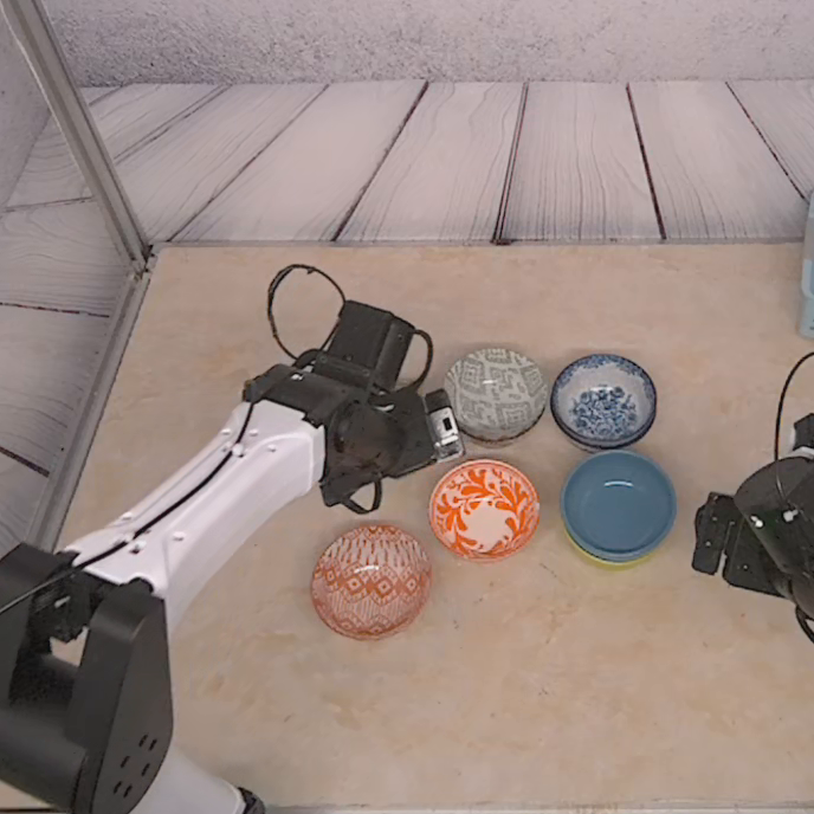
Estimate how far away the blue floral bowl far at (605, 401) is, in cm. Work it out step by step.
Endpoints: (551, 401), (659, 401)
Real span ≈ 12.2 cm
Span in the image = 659 − 551 = 108 px
Focal length ≈ 890 px
Depth = focal length × real span / span in the image = 890 × 12.2 / 108 = 100.5 cm
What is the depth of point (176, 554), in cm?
48.7
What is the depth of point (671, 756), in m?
0.813
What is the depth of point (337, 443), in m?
0.636
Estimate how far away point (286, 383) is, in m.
0.646
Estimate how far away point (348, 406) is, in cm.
63.7
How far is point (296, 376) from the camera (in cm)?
65.0
